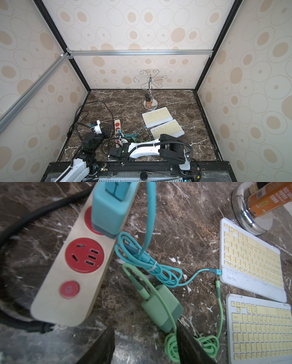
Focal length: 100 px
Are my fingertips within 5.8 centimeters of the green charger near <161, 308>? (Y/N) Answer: Y.
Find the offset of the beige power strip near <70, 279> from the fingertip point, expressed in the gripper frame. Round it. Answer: Left 8 centimeters, then up 4 centimeters, then forward 3 centimeters.
